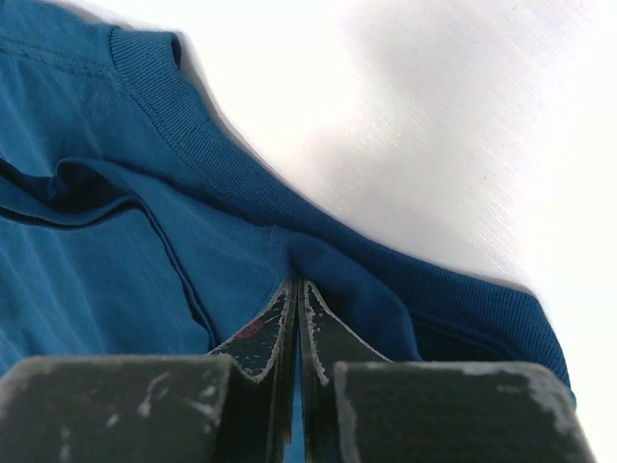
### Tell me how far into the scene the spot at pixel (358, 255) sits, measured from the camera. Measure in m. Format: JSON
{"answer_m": 0.132}

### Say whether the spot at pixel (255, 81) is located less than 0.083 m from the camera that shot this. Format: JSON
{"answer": false}

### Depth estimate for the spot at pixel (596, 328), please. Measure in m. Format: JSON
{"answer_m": 0.108}

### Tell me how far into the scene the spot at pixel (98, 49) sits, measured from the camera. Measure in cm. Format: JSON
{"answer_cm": 14.7}

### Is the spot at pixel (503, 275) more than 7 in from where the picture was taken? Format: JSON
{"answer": false}

